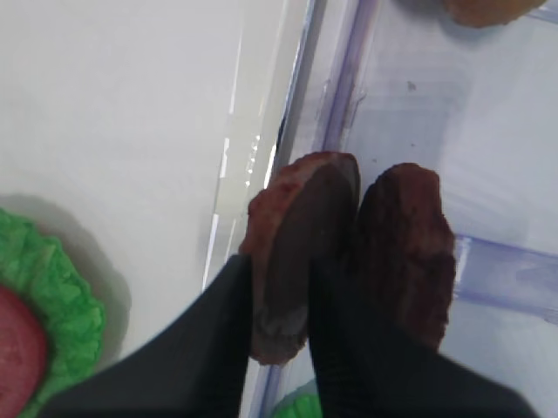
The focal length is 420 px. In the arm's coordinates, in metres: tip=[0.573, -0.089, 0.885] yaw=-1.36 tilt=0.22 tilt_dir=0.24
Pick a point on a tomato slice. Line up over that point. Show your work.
Tomato slice: at (22, 335)
Spot straight below the gripper: (280, 270)
Gap right in the image ≈ -0.115 m
Gap up in the image ≈ -0.051 m
Image right, in the arm's axes = (cos(yaw), sin(yaw)) = (cos(-1.36), sin(-1.36)) = (0.209, -0.978)
Image up, in the arm's axes = (-sin(yaw), cos(yaw)) = (0.978, 0.209)
Move = gap right × image right + gap up × image up = -0.115 × (0.209, -0.978) + (-0.051) × (0.978, 0.209) = (-0.074, 0.102) m
New position = tip + move = (0.573, -0.089) + (-0.074, 0.102) = (0.499, 0.013) m
Length of the move = √((-0.074)² + 0.102²) = 0.126 m
Lined up to begin with (within 0.02 m)? 0.126 ≥ 0.02, so no
